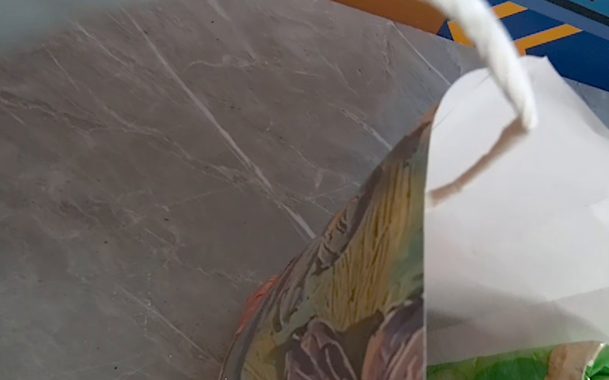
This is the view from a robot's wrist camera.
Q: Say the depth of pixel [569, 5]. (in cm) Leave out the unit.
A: 55
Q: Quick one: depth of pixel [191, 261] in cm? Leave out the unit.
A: 38
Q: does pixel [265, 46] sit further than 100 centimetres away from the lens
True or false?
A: false
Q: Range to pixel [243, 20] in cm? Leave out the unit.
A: 50
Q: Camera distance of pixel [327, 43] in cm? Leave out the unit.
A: 52
